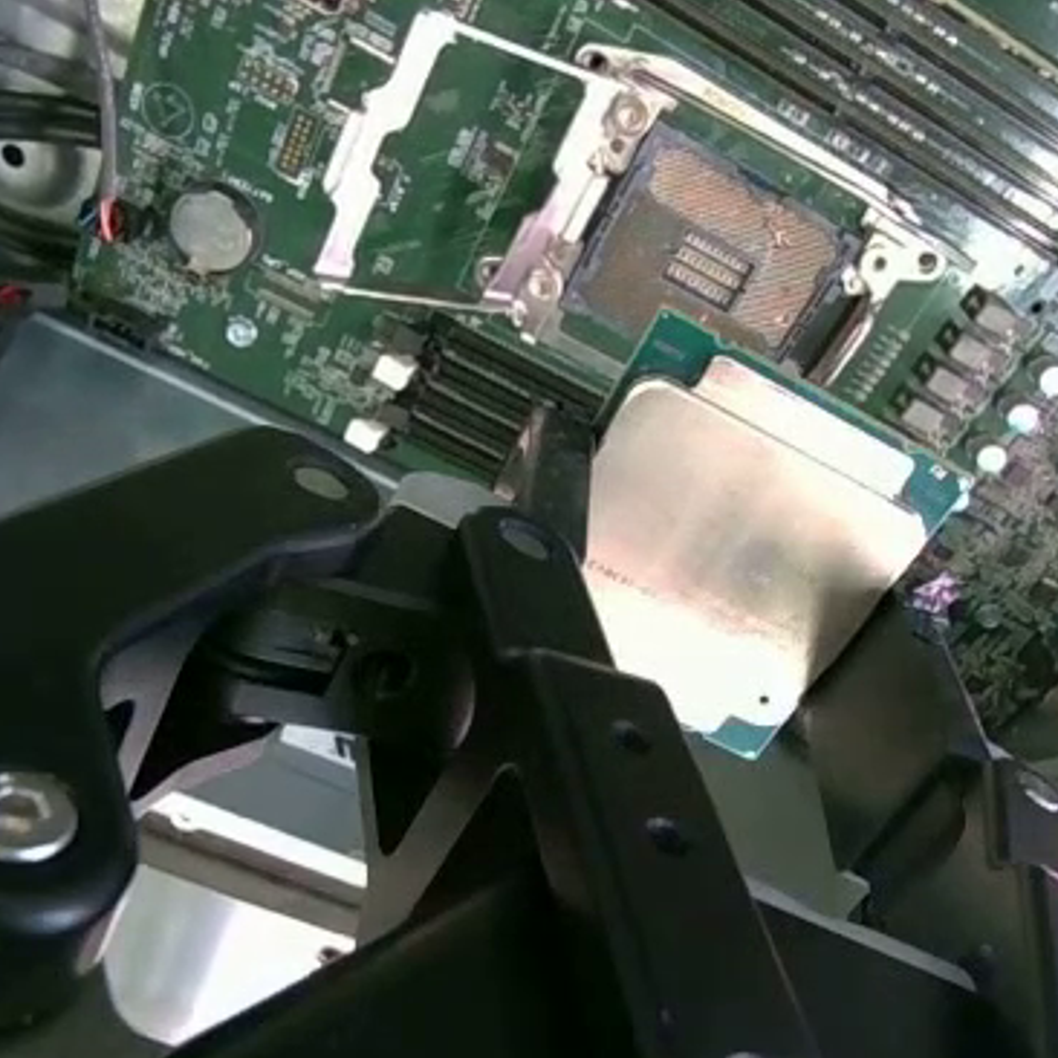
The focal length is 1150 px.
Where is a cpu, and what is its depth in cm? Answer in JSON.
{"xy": [750, 562], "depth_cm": 14.8}
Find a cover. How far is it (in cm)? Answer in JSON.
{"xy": [362, 148], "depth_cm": 22.6}
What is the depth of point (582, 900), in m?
0.073
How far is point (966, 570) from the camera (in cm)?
33.9
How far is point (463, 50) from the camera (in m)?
0.262
